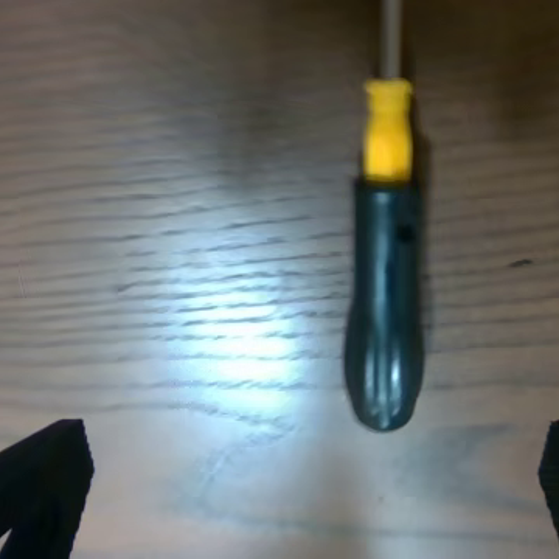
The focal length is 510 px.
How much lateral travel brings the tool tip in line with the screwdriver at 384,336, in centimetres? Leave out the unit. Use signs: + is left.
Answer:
-2.0
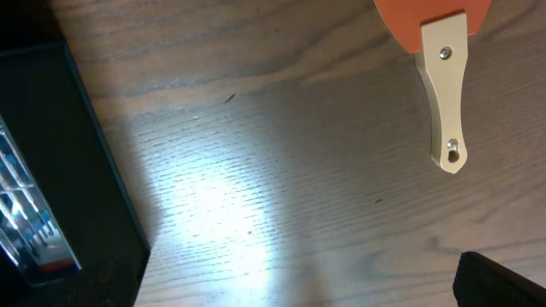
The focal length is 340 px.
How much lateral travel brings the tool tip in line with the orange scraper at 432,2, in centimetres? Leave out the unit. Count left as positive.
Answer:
-9.5
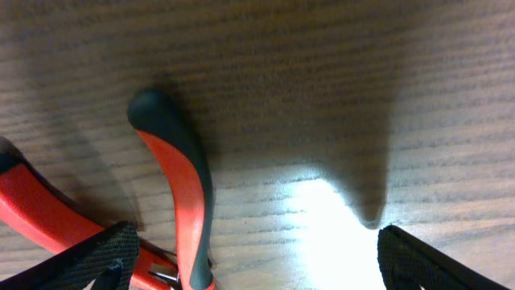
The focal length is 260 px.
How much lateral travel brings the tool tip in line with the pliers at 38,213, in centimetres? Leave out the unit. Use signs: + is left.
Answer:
7.3
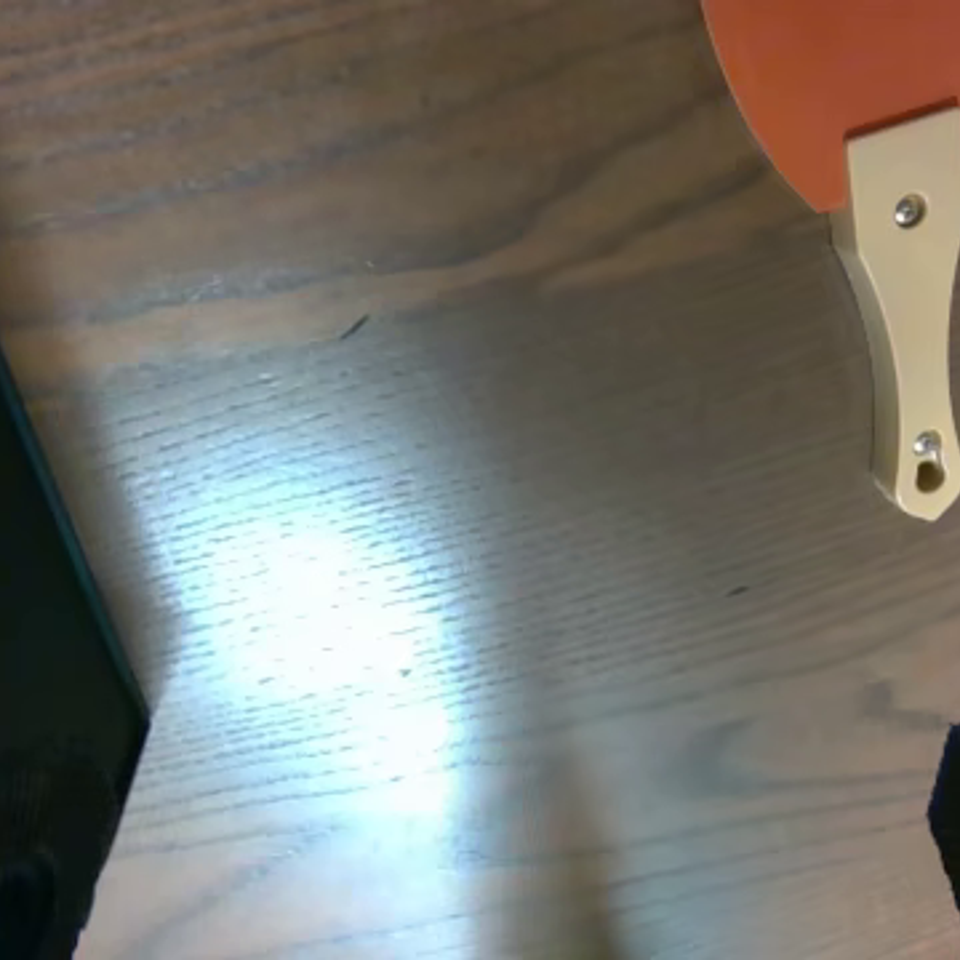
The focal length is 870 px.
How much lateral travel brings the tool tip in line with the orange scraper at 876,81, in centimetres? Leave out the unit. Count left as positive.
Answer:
-9.5
